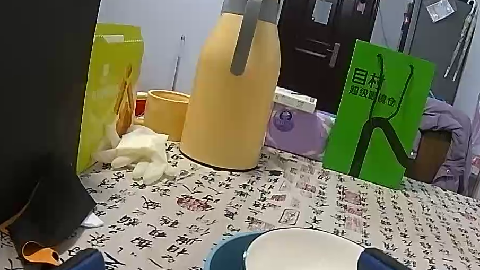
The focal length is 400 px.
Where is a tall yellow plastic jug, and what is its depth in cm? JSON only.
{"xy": [238, 68], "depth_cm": 60.1}
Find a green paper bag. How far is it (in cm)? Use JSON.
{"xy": [385, 92], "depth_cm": 75.3}
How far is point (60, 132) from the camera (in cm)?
43.2
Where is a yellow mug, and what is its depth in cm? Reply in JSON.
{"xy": [164, 113], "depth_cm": 74.0}
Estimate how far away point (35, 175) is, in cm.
40.2
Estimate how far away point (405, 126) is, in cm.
75.7
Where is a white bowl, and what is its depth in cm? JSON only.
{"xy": [285, 261], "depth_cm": 28.5}
